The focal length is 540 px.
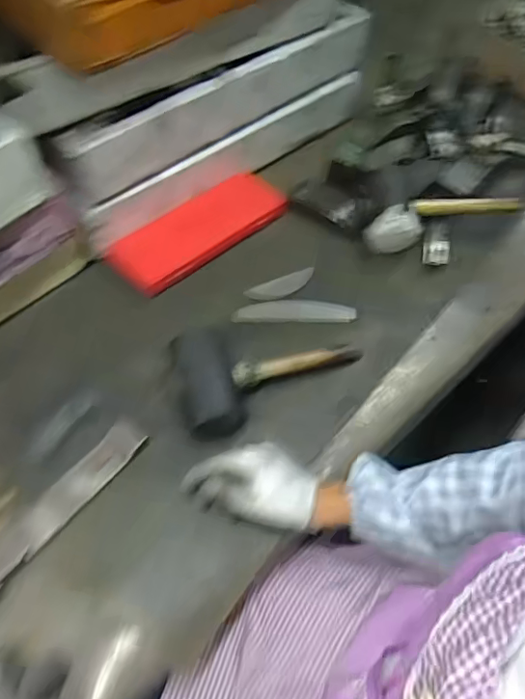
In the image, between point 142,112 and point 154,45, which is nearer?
point 154,45

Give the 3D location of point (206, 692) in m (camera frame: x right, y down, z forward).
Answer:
(-0.056, 0.347, 0.576)

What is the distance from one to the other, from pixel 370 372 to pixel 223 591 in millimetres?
311

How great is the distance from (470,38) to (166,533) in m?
1.129

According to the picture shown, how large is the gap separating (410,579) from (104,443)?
357 millimetres

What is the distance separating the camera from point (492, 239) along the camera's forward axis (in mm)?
824

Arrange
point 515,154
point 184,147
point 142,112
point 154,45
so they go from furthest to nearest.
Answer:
point 515,154 > point 184,147 > point 142,112 > point 154,45

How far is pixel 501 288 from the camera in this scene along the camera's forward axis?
0.790 metres

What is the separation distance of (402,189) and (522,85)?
0.386 metres

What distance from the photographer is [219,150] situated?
801 millimetres

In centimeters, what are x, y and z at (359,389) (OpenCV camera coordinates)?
(12.4, 5.1, 68.5)

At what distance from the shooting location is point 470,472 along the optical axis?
1.648 feet

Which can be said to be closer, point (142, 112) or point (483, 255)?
point (142, 112)

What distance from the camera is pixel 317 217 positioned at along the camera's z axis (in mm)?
809

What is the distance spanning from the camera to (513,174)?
935 millimetres

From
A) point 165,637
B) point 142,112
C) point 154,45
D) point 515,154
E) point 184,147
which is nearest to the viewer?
point 165,637

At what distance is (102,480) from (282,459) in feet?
0.626

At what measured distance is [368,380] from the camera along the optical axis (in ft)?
2.277

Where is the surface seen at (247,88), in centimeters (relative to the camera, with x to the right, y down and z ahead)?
(-2.2, -38.7, 77.5)

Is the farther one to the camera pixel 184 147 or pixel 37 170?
pixel 184 147

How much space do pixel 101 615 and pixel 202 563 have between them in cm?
10.2

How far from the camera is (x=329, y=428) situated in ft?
2.134

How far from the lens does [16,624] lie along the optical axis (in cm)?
52.4
